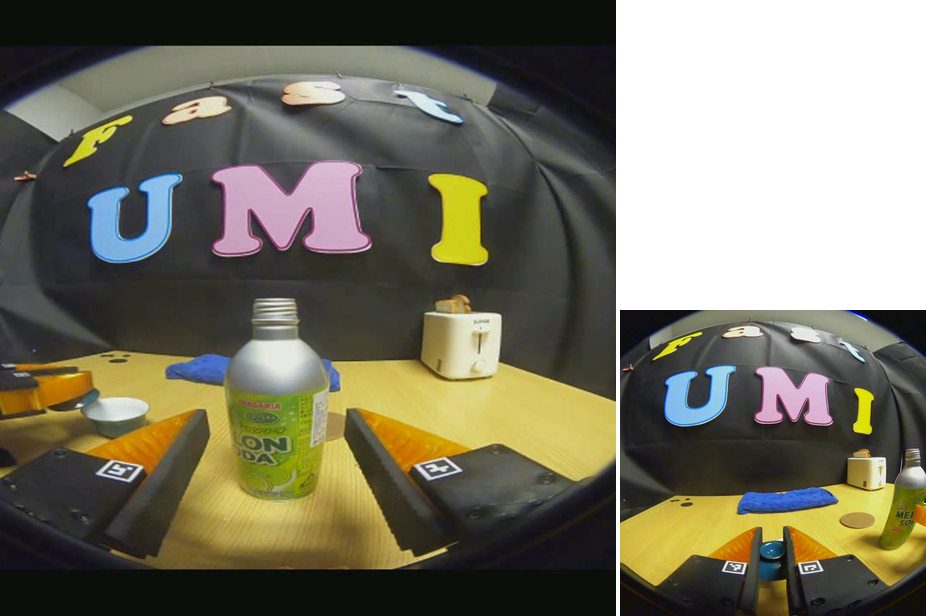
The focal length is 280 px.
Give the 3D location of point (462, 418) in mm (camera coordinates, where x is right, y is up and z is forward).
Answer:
(222, -170, 310)

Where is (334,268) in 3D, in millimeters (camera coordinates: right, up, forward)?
(61, 103, 617)

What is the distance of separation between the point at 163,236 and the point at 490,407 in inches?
31.04

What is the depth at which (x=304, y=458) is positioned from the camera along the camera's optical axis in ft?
0.514

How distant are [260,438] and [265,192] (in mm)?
592

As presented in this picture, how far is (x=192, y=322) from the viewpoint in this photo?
2.129ft

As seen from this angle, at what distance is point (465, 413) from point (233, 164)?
756mm

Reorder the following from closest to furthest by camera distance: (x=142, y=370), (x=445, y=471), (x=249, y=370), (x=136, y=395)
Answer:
1. (x=445, y=471)
2. (x=249, y=370)
3. (x=136, y=395)
4. (x=142, y=370)

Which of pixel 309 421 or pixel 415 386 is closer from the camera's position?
pixel 309 421

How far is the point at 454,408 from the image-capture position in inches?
13.67

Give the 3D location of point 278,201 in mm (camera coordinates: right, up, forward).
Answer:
(-62, 280, 584)

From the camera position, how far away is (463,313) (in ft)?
1.582

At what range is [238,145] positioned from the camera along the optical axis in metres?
0.570

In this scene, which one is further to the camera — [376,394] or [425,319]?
[425,319]

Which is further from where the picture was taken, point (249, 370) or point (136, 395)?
point (136, 395)

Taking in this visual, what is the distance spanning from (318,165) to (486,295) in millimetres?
558

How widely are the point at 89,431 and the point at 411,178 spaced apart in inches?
32.75

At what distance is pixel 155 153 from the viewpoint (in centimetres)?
55.7

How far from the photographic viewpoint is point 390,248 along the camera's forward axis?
60.4 cm

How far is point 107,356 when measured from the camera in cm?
62.0

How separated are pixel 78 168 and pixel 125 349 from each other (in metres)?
0.698

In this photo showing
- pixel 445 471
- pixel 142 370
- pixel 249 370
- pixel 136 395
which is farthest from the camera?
pixel 142 370

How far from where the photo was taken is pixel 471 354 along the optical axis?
0.447 meters
